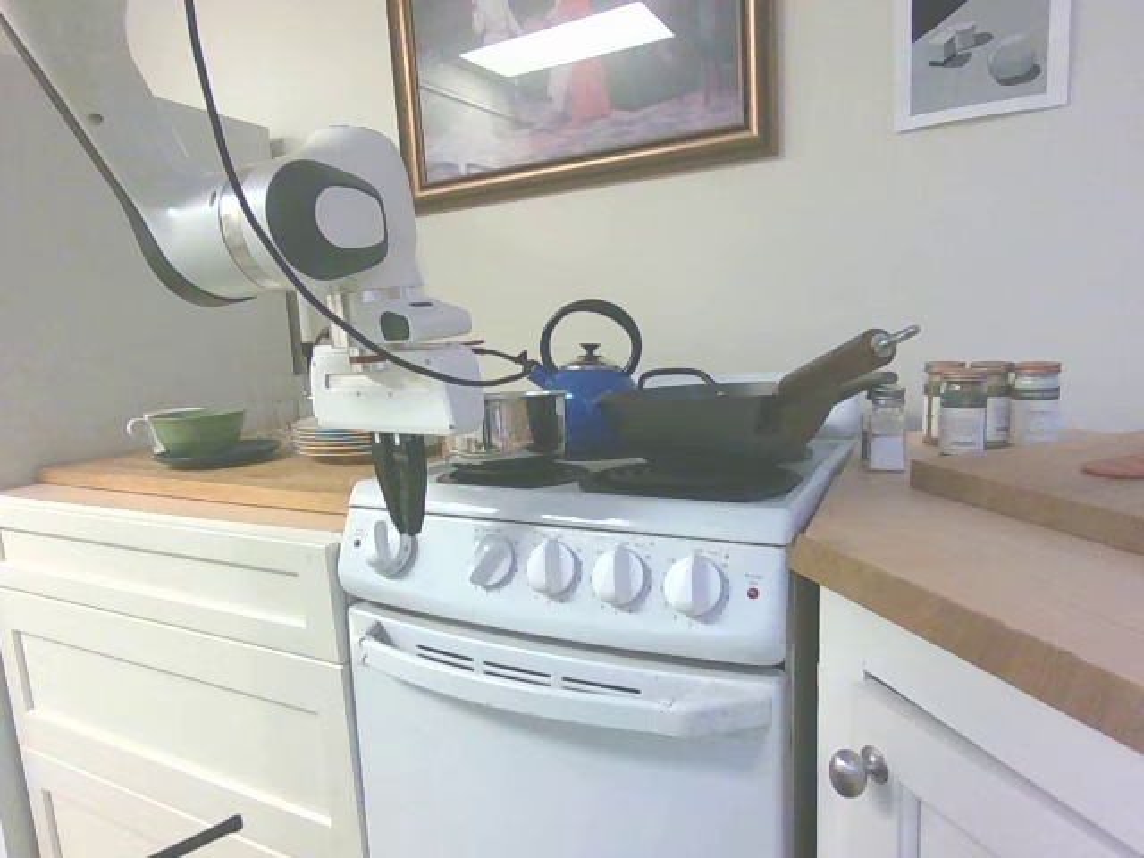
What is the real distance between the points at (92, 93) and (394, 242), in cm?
21.8
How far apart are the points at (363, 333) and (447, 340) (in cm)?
7.0
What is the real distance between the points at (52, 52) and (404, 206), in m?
0.244
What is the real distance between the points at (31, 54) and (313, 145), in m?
0.175
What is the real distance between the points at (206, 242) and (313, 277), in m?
0.081
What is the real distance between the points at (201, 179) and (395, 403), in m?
0.223
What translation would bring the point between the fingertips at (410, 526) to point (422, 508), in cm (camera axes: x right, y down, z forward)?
1.2, -1.7, -0.3
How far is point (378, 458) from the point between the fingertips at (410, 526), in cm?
7.0
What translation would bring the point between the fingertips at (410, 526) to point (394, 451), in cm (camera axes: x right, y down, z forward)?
-0.8, -7.1, -2.7
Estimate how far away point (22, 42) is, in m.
0.448
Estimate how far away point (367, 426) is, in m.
0.643
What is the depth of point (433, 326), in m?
0.567
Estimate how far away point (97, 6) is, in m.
0.426
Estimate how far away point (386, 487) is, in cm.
65.5
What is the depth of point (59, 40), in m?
0.437
